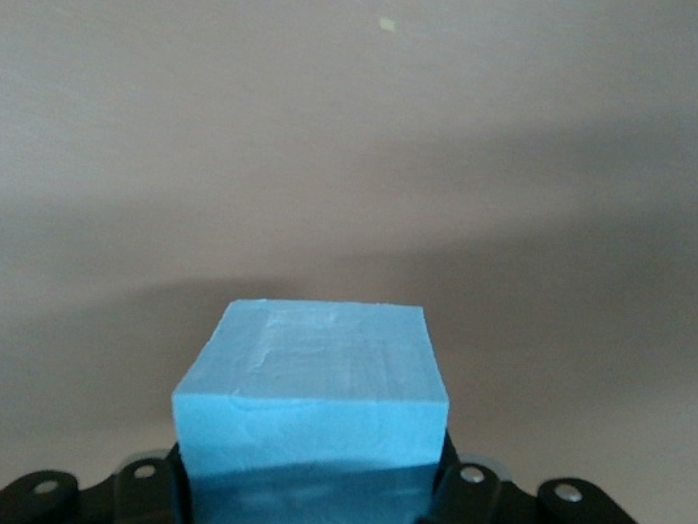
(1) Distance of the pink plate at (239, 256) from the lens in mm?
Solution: No pink plate in this image.
